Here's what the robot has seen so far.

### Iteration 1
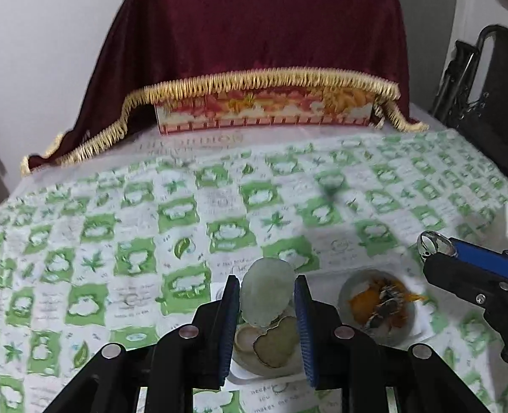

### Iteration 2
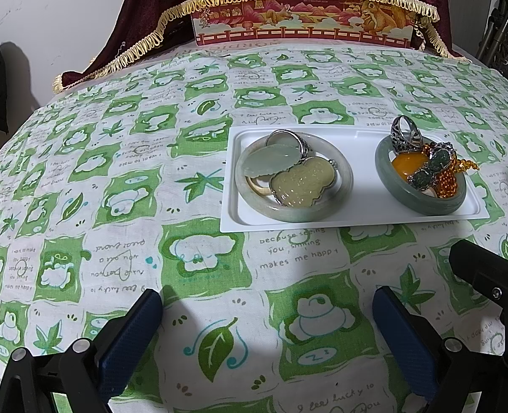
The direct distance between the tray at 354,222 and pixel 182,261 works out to 93 mm.
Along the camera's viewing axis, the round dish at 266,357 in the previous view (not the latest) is 156 mm out.
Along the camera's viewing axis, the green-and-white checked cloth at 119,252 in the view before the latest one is 225 mm out.
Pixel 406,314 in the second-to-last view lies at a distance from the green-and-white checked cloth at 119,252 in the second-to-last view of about 264 mm.
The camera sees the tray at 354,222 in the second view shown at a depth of 132 mm.
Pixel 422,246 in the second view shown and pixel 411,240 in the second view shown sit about 7 mm from each other.
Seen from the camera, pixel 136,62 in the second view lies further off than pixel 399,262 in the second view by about 248 mm.
